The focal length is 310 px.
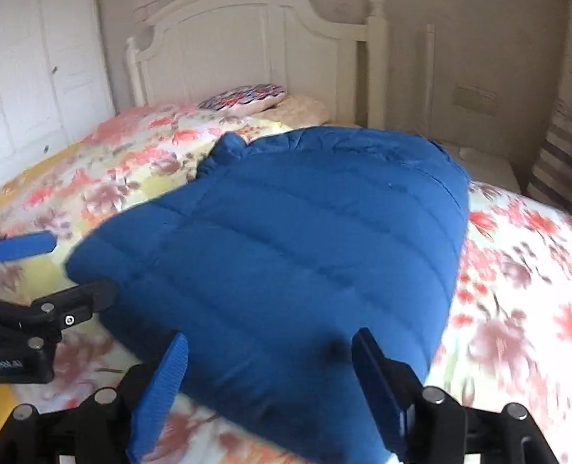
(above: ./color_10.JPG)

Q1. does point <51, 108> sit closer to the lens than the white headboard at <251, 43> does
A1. no

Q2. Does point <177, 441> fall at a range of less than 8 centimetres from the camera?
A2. no

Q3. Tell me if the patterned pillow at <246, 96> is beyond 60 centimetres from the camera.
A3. yes

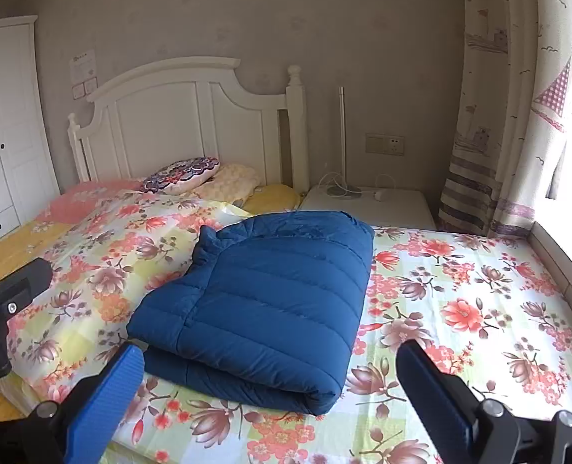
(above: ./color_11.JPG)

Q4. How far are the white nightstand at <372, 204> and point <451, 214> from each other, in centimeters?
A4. 35.8

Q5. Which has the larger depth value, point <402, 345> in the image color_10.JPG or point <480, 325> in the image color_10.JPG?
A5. point <480, 325> in the image color_10.JPG

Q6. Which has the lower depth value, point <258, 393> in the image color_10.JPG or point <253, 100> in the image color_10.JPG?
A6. point <258, 393> in the image color_10.JPG

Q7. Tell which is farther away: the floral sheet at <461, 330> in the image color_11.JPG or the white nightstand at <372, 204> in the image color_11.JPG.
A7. white nightstand

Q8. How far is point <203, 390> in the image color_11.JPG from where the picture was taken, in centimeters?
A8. 33.4

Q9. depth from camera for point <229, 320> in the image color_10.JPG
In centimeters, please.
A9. 15.1

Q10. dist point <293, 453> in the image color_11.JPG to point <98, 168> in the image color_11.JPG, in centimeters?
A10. 190.1

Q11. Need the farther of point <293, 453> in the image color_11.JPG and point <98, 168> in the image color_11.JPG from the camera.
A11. point <98, 168> in the image color_11.JPG

